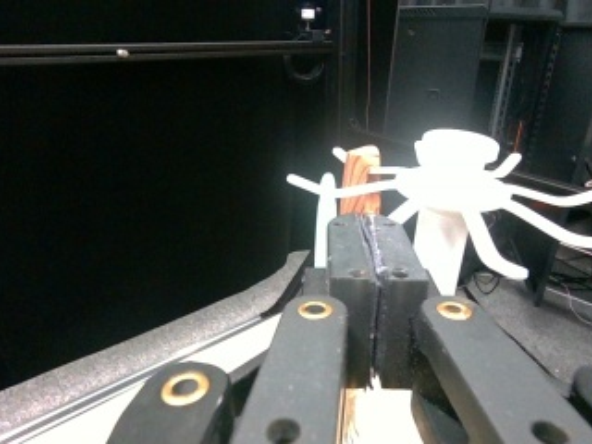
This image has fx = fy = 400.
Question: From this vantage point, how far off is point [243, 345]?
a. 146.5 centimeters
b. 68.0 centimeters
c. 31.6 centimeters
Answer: b

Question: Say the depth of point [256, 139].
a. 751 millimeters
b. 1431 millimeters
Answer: b

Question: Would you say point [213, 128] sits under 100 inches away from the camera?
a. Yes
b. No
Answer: a

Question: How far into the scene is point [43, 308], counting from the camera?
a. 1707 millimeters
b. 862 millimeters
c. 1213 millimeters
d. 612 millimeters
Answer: c

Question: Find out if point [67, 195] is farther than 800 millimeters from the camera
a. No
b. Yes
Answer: b

